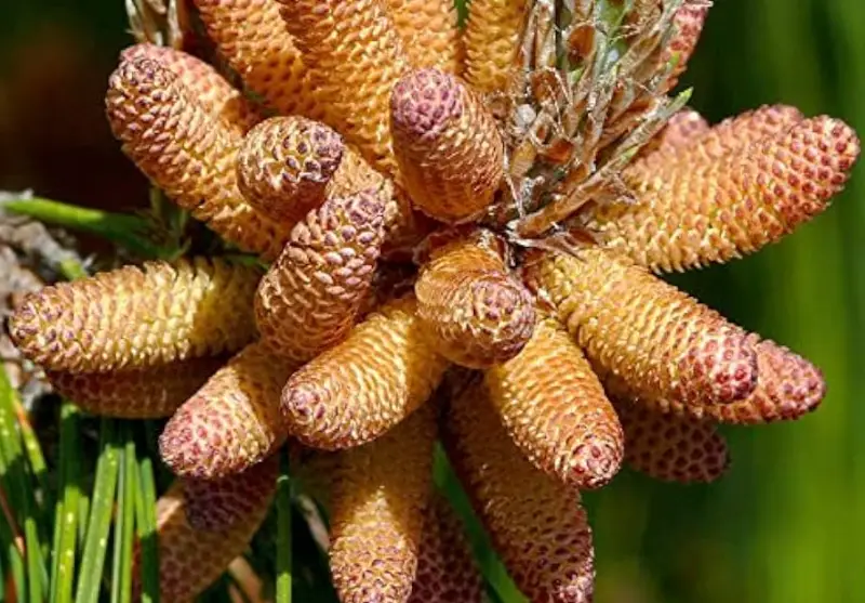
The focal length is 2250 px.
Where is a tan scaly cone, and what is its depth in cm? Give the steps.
Location: (138, 316)
Edge pixels: (11, 333), (253, 297)
Span in pixels = sqrt((253 - 11)^2 + (333 - 297)^2) = 245 px
Physical span: about 2.5 cm
Depth = focal length * physical span / span in pixels = 2250 * 2.5 / 245 = 23.0 cm
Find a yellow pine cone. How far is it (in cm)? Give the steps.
Location: (731, 197)
Edge pixels: (603, 245), (859, 147)
Span in pixels = sqrt((859 - 603)^2 + (245 - 147)^2) = 274 px
Physical span: about 2.9 cm
Depth = focal length * physical span / span in pixels = 2250 * 2.9 / 274 = 23.8 cm
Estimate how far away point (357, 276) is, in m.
0.218
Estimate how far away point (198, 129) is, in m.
0.227
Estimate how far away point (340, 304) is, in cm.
22.1
